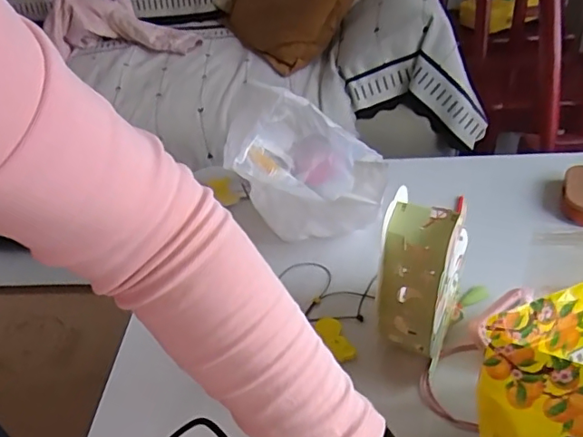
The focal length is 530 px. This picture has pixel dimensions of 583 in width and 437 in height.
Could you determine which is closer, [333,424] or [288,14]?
[333,424]

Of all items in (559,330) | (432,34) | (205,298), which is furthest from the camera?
(432,34)

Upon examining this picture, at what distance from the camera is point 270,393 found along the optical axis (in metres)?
0.322

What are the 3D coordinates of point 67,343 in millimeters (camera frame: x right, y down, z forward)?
(-575, 321, 1385)

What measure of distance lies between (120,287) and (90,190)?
0.080 m

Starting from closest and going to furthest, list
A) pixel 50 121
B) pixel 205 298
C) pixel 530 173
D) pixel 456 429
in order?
pixel 50 121 → pixel 205 298 → pixel 456 429 → pixel 530 173

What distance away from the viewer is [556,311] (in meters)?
0.351

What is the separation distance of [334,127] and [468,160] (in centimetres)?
27.3

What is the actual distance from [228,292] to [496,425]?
7.53 inches

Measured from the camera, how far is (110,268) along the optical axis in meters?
0.300

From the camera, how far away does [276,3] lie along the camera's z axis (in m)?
1.489

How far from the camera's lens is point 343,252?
763mm

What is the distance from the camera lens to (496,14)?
1627mm

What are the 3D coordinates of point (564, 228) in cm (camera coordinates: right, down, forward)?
(42.1, 1.6, 81.5)

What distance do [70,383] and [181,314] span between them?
119.1 cm

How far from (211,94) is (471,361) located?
1.014 metres

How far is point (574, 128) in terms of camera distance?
1.355m

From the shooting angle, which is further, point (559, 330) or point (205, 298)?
point (559, 330)

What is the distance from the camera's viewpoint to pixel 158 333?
1.114 feet

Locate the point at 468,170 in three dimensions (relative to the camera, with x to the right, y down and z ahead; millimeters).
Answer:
(289, -78, 868)

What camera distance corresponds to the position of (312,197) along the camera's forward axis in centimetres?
68.9

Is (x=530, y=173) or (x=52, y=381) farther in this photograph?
(x=52, y=381)

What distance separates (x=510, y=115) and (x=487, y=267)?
609 mm
